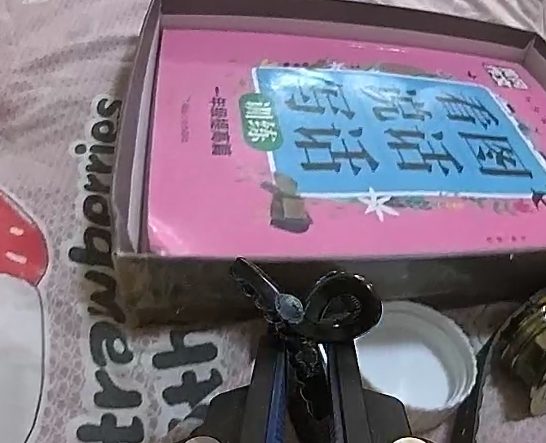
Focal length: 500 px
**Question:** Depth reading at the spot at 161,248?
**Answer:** 19.3 centimetres

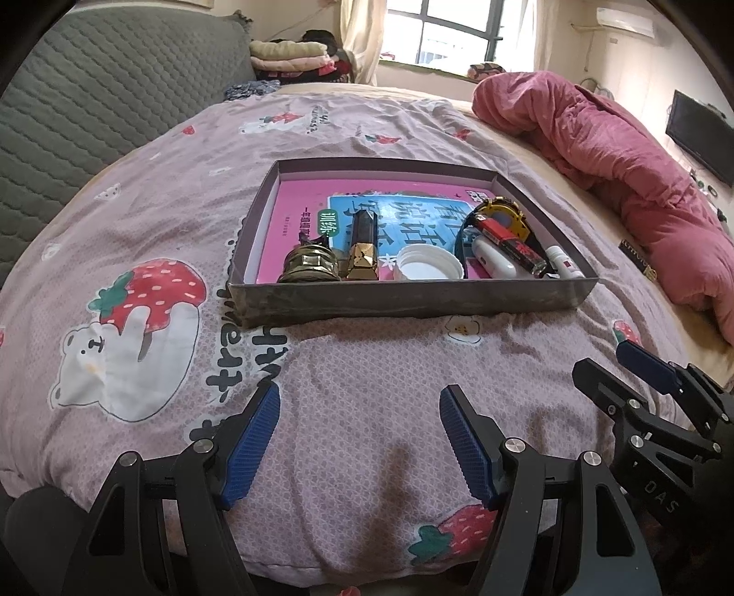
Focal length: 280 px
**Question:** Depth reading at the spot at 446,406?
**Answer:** 11.2 centimetres

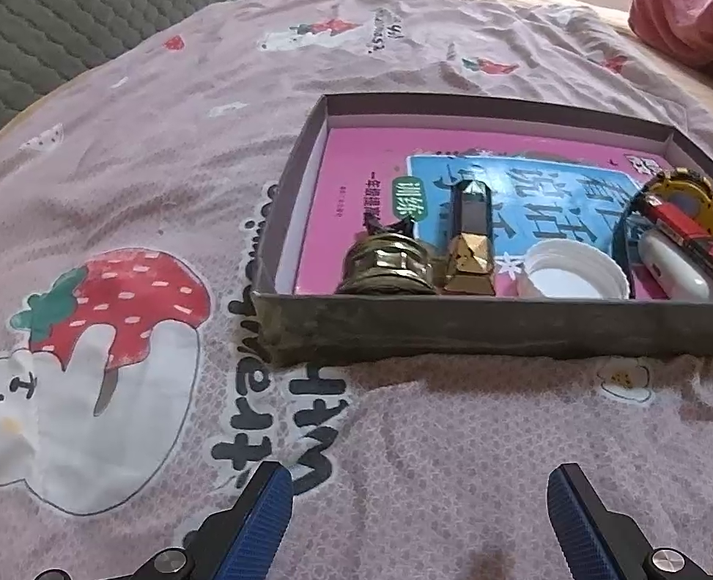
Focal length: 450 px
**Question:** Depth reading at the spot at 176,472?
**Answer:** 14.6 centimetres

